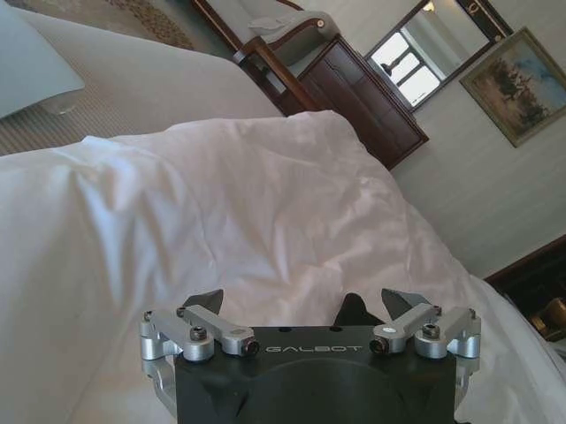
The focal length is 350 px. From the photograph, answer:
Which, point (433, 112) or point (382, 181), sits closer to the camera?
point (382, 181)

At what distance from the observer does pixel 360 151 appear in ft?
4.585

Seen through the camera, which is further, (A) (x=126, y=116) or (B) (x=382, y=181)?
(B) (x=382, y=181)

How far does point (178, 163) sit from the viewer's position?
12.82 inches

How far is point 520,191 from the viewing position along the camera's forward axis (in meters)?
3.249

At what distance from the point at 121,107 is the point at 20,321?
1.978ft

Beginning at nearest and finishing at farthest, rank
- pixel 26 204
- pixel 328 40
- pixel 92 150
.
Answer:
pixel 26 204 → pixel 92 150 → pixel 328 40

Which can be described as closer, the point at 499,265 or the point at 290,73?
the point at 290,73

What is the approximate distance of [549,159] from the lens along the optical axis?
3.105 metres

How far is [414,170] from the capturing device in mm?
3450

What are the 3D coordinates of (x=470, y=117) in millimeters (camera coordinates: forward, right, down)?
(3177, 1707, -914)

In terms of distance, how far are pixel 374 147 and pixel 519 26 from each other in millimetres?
1539

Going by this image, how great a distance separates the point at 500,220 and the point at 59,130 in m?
3.752

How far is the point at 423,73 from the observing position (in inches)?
124.00

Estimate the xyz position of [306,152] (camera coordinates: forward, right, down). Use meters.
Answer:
(0.758, 0.047, -0.141)

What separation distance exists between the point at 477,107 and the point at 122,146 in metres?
3.517

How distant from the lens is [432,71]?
10.238 ft

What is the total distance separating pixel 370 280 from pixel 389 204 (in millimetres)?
566

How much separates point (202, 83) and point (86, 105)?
552 millimetres

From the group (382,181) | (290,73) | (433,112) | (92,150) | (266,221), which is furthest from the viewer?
(433,112)

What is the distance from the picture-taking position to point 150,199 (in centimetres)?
27.8

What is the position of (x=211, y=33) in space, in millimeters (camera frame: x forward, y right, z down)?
(3115, -656, -1660)

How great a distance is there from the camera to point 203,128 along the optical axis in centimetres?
43.2
